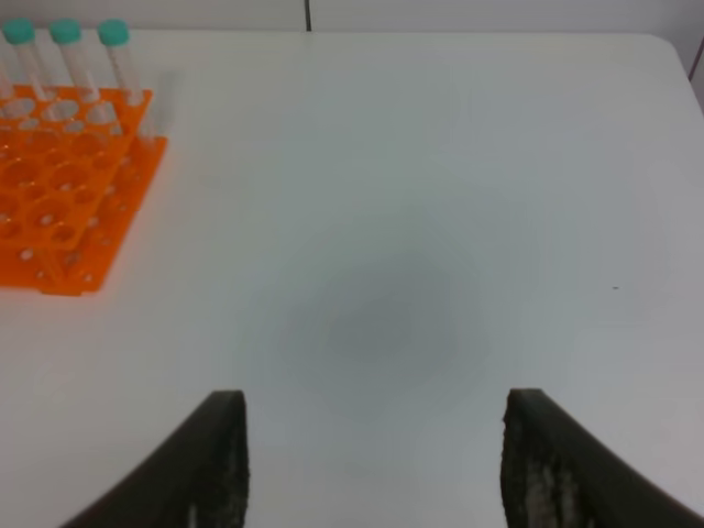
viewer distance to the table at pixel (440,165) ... 555mm.
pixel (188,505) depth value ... 85mm.
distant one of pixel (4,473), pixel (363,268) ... Pixel (363,268).
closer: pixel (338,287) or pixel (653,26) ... Pixel (338,287).
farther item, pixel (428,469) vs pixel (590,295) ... Pixel (590,295).
